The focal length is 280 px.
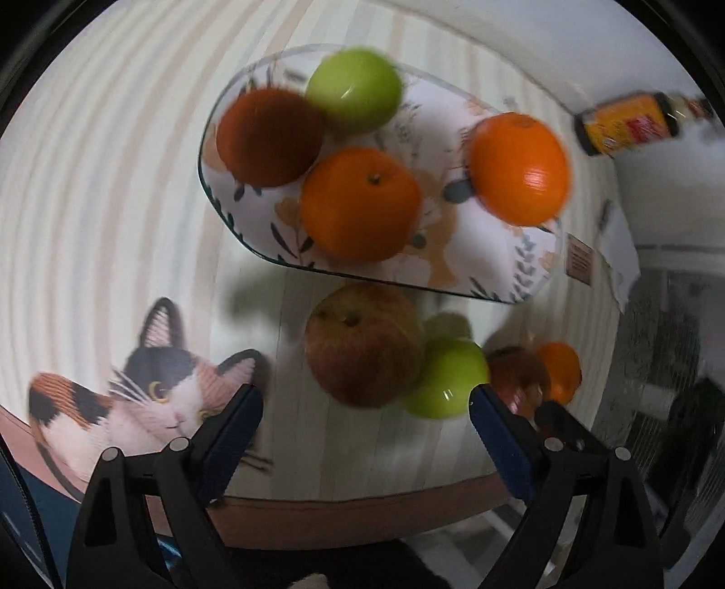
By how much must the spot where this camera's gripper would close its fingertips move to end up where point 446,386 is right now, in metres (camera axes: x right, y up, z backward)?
(0.047, -0.009, -0.019)

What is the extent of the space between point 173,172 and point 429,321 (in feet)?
0.66

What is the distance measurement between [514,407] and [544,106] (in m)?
0.34

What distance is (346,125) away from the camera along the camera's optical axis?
0.406 feet

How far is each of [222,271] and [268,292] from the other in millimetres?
32

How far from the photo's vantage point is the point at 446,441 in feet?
0.70

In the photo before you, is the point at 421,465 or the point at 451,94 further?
the point at 421,465

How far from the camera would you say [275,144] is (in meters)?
0.10

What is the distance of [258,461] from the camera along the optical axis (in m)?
0.17

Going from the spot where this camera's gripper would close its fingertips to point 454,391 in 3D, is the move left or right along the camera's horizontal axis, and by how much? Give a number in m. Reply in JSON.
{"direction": "right", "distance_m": 0.052}

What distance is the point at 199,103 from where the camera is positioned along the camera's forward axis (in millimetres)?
126

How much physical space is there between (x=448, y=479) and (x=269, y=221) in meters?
0.26

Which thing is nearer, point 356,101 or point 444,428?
point 356,101

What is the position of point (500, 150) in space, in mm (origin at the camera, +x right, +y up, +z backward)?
(82, 96, -135)

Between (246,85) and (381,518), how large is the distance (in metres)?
0.35

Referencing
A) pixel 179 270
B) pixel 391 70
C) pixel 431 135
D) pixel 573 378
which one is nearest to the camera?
pixel 391 70

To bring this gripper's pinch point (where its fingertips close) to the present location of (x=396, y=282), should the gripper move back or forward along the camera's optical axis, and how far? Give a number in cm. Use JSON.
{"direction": "forward", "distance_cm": 2.1}

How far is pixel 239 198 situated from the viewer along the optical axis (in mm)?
130

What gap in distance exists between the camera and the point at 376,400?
12.4 cm

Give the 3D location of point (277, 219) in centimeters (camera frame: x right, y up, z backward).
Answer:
(-4.8, 5.0, -14.4)

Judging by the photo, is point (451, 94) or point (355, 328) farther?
point (451, 94)

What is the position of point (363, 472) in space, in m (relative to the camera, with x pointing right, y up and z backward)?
(-0.001, -0.129, -0.192)

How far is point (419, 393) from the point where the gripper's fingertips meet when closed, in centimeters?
4.2

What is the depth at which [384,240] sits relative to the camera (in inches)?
4.90

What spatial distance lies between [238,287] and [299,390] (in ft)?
0.25

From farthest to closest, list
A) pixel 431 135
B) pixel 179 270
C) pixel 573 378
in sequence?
pixel 573 378, pixel 431 135, pixel 179 270

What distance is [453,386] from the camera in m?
0.15
